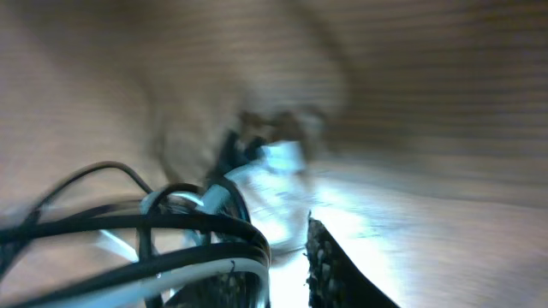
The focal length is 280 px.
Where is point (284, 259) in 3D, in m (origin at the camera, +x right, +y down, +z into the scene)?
(0.007, 0.058, 0.150)

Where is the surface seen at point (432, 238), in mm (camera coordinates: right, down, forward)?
(74, 39, 127)

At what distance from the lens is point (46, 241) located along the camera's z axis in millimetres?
202

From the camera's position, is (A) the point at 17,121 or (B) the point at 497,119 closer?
(B) the point at 497,119

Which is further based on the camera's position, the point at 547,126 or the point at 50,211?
the point at 50,211

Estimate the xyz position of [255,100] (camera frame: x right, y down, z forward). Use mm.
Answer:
(-8, -26, 141)

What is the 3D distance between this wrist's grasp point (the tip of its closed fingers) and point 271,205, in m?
0.053

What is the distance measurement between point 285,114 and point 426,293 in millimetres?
110

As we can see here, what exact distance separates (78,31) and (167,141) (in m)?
0.088

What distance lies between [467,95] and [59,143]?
9.23 inches

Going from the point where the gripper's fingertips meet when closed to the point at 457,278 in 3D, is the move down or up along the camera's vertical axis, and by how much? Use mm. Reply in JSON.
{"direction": "down", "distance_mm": 23}

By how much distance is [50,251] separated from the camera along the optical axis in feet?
0.667

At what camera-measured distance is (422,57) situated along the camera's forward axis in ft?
0.385

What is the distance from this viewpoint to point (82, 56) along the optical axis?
0.167 meters

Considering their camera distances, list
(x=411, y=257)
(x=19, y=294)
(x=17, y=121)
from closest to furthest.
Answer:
(x=411, y=257) → (x=17, y=121) → (x=19, y=294)

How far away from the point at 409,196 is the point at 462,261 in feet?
0.122

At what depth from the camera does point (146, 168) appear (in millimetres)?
166

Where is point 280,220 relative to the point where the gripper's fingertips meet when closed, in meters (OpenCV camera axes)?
(0.005, 0.001, 0.052)

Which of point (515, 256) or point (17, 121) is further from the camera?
point (17, 121)

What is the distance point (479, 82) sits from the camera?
11.3 cm

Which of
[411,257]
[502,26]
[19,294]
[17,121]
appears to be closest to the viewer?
[502,26]

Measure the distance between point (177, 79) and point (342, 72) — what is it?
87 mm

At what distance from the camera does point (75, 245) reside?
7.64 inches

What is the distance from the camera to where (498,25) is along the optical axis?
0.108m

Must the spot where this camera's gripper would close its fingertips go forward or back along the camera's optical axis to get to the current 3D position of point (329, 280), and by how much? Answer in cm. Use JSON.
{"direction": "back", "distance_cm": 3.1}

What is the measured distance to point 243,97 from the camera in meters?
0.143

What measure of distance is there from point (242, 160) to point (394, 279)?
96 millimetres
